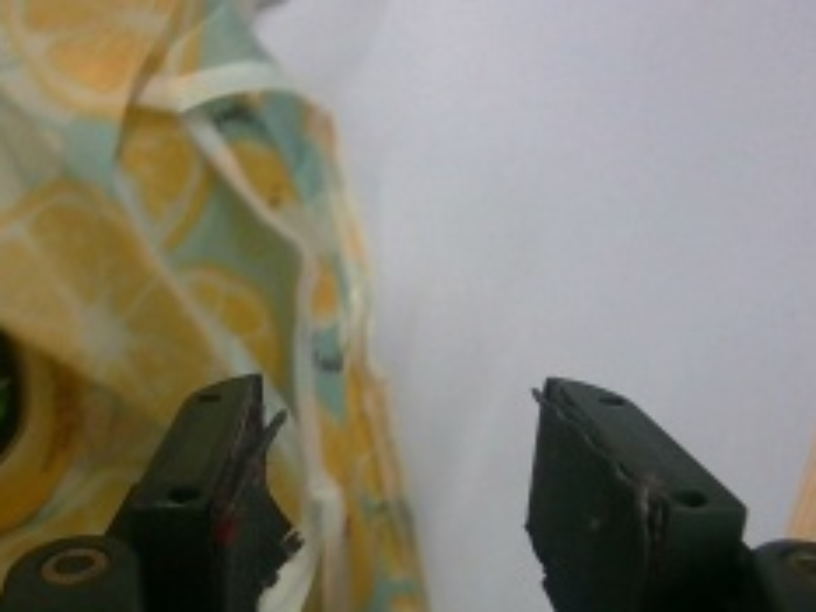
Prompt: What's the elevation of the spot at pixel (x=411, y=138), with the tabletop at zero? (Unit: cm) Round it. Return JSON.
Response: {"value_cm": 0}

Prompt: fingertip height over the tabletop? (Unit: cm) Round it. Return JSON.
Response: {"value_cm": 8}

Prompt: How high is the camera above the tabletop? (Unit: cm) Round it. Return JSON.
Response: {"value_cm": 19}

